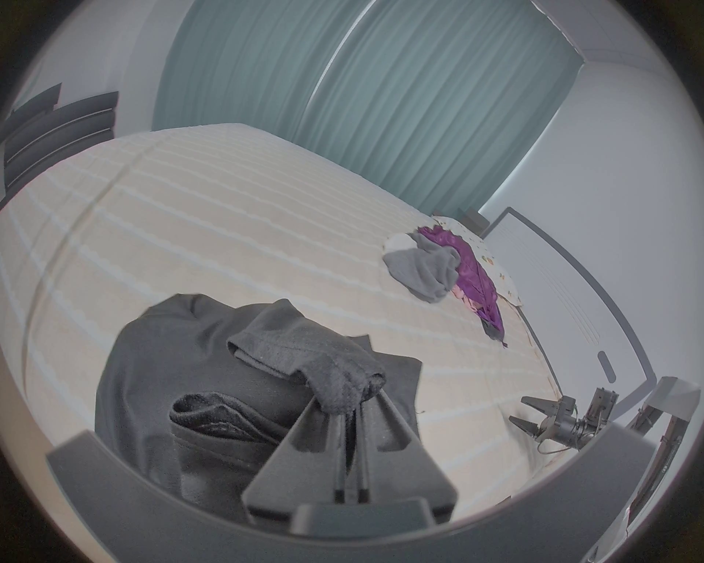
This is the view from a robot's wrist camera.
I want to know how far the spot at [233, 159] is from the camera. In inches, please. Roughly 18.6 in.
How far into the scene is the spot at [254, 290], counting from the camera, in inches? Approximately 9.4 in.
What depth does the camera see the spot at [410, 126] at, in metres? It's about 1.117 m away.
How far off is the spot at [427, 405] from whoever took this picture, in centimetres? 24.3 cm or so.
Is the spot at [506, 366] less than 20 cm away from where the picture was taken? nope
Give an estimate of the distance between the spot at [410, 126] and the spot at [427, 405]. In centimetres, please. Close to 162.1 cm.
